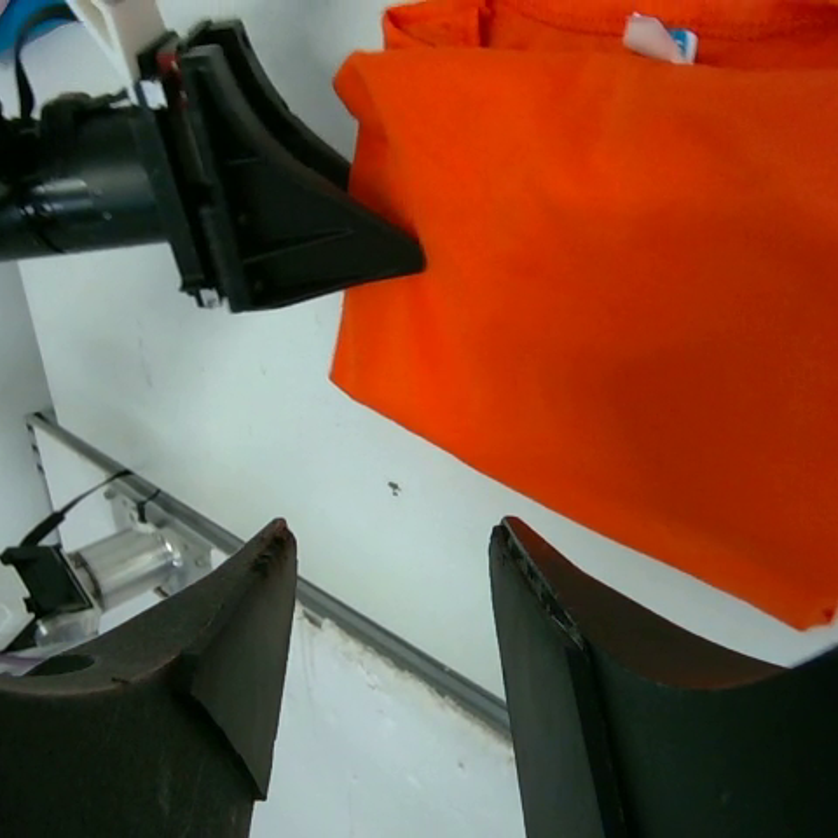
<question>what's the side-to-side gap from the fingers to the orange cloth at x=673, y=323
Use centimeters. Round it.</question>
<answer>9 centimeters to the right</answer>
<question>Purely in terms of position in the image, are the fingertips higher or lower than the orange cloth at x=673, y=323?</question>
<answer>lower</answer>
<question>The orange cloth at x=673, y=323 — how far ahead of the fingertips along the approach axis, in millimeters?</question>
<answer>94 millimeters</answer>
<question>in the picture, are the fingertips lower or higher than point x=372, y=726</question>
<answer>higher</answer>
